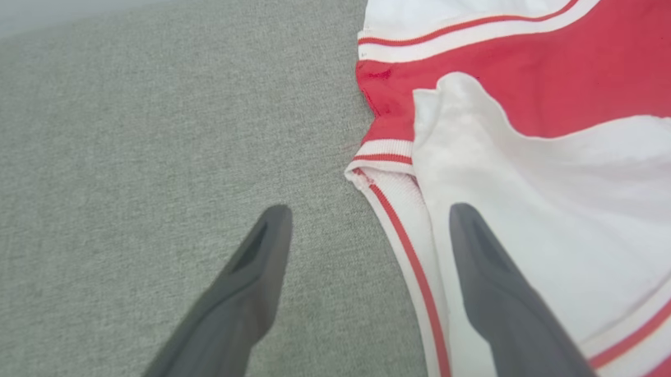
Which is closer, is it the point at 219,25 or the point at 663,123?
the point at 663,123

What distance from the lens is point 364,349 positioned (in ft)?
0.493

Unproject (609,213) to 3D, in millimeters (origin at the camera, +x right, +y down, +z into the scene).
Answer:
(114, 10, 153)

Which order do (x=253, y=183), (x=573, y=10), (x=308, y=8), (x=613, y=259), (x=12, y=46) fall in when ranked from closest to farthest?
(x=613, y=259), (x=253, y=183), (x=573, y=10), (x=308, y=8), (x=12, y=46)

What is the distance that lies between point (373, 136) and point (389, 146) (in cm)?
1.1

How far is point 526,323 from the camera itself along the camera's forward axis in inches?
2.65

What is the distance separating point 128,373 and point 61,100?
17.0 cm

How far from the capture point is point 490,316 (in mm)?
75

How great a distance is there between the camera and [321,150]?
0.198 m

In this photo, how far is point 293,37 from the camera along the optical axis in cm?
25.1

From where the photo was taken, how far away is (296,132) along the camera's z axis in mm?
207

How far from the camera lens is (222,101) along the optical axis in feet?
0.745

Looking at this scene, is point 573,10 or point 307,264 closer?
point 307,264

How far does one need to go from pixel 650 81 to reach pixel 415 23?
13.0cm

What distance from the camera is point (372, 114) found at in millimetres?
207

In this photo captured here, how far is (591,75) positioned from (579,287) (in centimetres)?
12.0

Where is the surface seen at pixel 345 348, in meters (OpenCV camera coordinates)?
(0.004, 0.061, 0.151)

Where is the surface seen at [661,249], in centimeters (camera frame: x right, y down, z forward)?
(13.0, 2.5, 14.3)

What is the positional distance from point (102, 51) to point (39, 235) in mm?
134

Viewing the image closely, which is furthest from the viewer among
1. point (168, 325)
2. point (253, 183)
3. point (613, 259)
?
point (253, 183)

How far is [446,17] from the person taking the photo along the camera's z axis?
20.9 cm

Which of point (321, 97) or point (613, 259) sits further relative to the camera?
point (321, 97)

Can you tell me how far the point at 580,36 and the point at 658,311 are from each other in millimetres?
154
